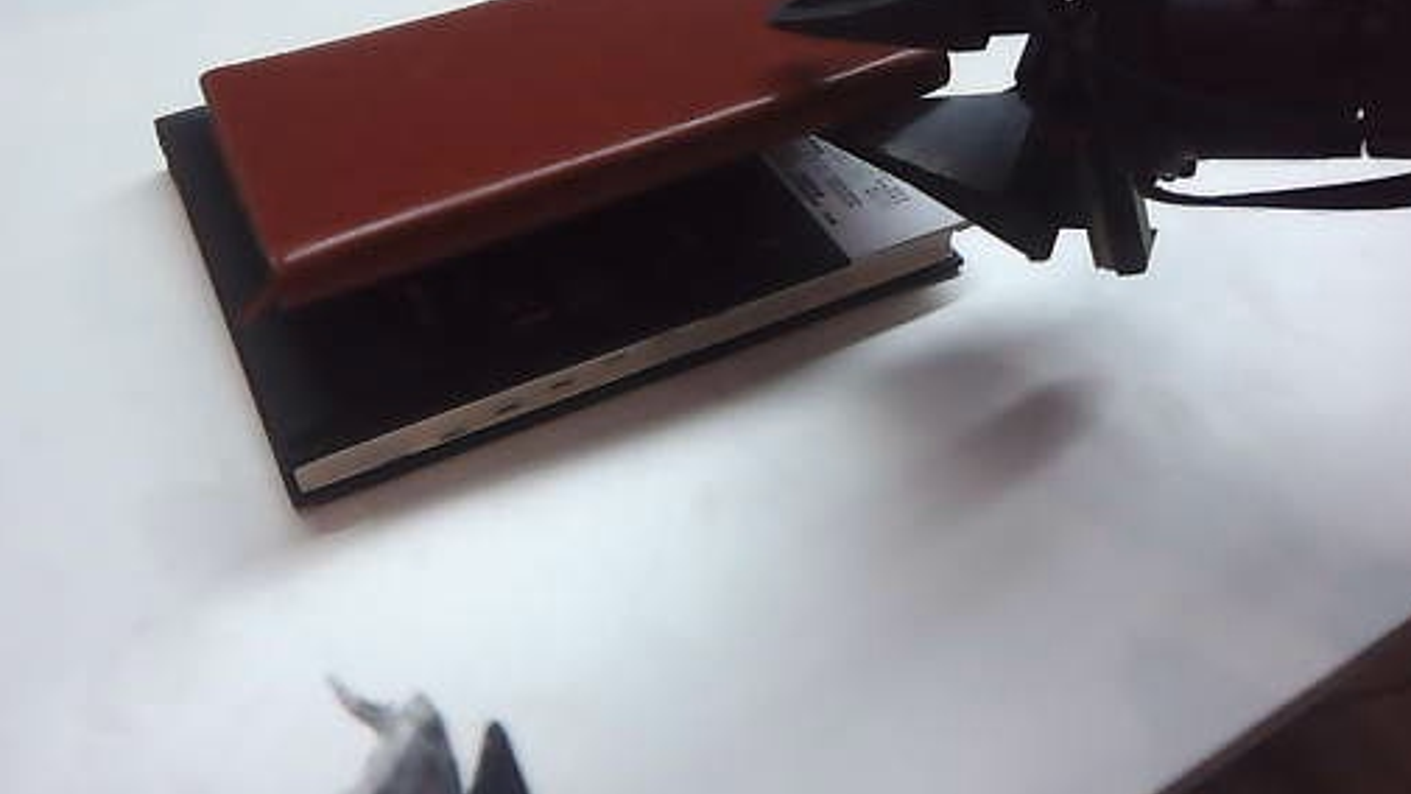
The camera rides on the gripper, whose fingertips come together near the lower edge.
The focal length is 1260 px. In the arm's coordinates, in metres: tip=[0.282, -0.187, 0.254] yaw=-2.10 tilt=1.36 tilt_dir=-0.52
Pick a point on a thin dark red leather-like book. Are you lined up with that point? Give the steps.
Thin dark red leather-like book: pixel (384, 152)
Spot straight below the gripper: below the image
Offset right in the image ≈ -0.063 m
Offset up in the image ≈ 0.283 m
Image right, in the arm's axes = (cos(yaw), sin(yaw)) = (cos(-2.10), sin(-2.10)) = (-0.505, -0.863)
Image up, in the arm's axes = (-sin(yaw), cos(yaw)) = (0.863, -0.505)
Move = offset right * image right + offset up * image up = -0.063 * (-0.505, -0.863) + 0.283 * (0.863, -0.505) = (0.276, -0.089) m
Goal = tip + move = (0.282, -0.187) + (0.276, -0.089) = (0.558, -0.276) m
Distance to move = sqrt(0.276^2 + (-0.089)^2) = 0.290 m
Lined up (within 0.02 m)? 0.290 >= 0.02, so no
